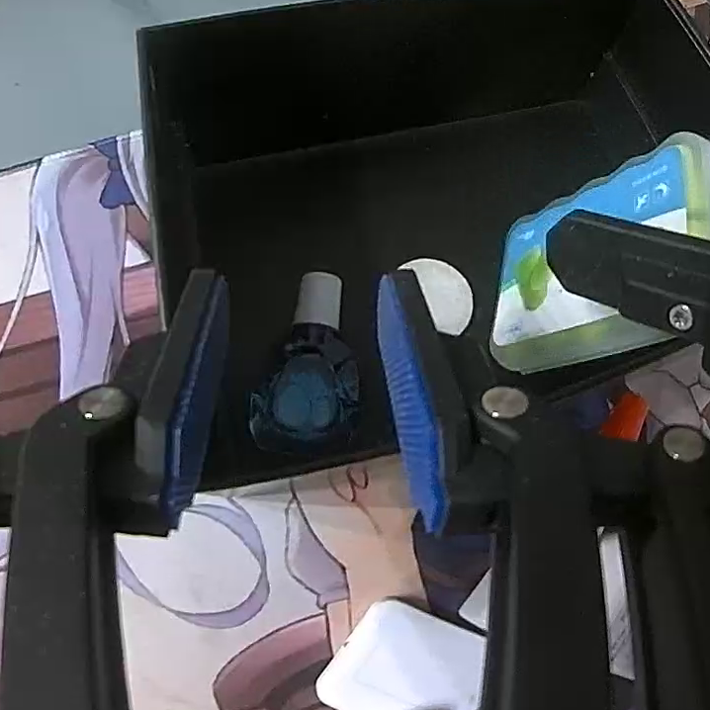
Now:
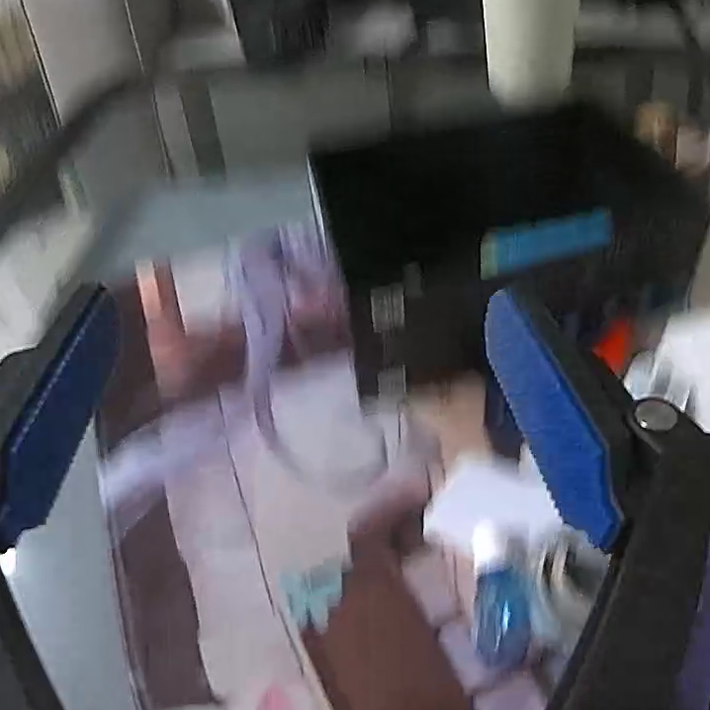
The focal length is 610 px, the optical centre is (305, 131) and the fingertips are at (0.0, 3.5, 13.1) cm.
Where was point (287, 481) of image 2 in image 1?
[133, 604]
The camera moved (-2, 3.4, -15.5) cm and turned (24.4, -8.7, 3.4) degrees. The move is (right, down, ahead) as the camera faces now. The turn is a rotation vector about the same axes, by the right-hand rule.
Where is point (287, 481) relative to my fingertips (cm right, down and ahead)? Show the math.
Match in image 1: (133, 604)
Lens distortion: too large to triangulate
Depth by eye: about 22.0 cm
Right of the camera: about -0.7 cm
Down from the camera: about 14.3 cm
From the fingertips = (right, down, depth) - fingertips = (-0.7, 14.3, 22.0) - (0.0, 3.5, 13.1) = (-0.7, 10.8, 8.9) cm
If I closed now, would that point be between the fingertips? no
